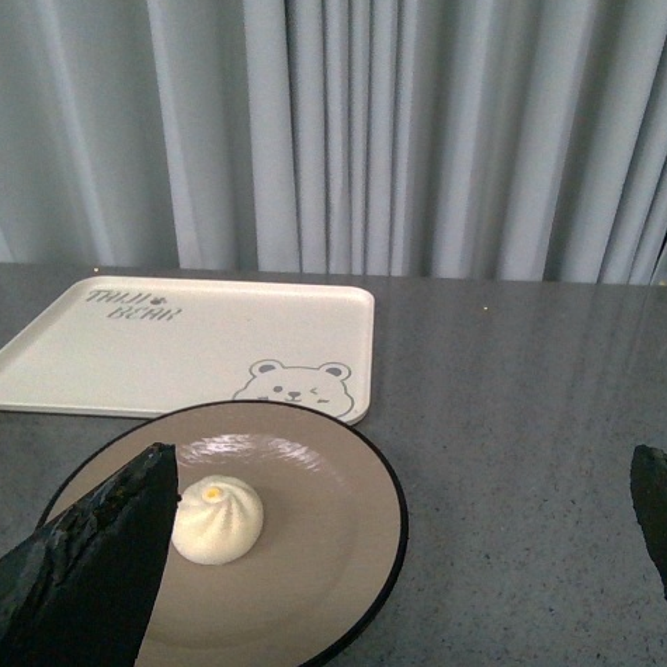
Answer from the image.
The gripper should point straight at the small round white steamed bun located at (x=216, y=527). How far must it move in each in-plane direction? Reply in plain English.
8.6 cm left and 19.4 cm down in the gripper frame.

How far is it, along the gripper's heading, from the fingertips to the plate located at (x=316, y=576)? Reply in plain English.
Around 14.3 cm to go.

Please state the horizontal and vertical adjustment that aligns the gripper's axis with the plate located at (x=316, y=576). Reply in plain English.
The sideways and vertical offset from the gripper's axis to the plate located at (x=316, y=576) is 2.7 cm left and 22.4 cm down.

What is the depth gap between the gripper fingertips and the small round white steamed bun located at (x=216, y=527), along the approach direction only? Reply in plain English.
That'd be 15.4 cm.

